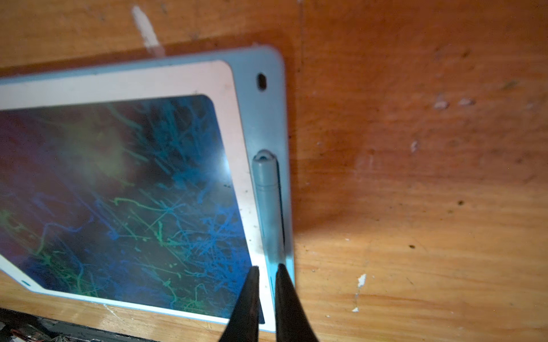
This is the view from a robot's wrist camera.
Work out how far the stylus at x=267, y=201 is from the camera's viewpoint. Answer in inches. 3.3 inches
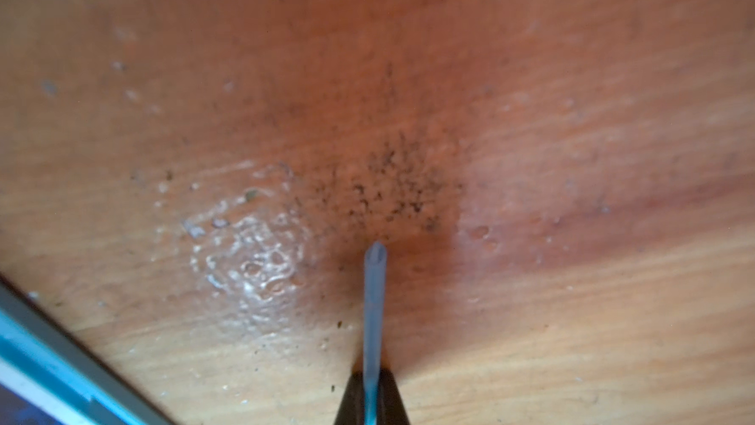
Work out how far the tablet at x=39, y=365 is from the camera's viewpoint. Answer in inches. 3.2 inches
